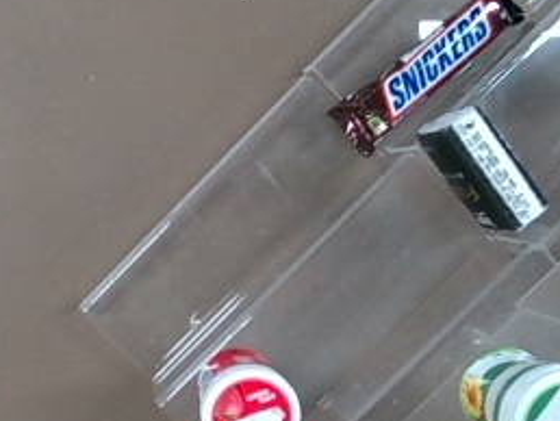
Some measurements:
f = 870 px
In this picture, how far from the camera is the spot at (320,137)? 62.3 cm
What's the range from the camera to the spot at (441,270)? 64.2 cm
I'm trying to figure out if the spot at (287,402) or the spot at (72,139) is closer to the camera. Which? the spot at (287,402)
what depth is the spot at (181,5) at 61.3 cm
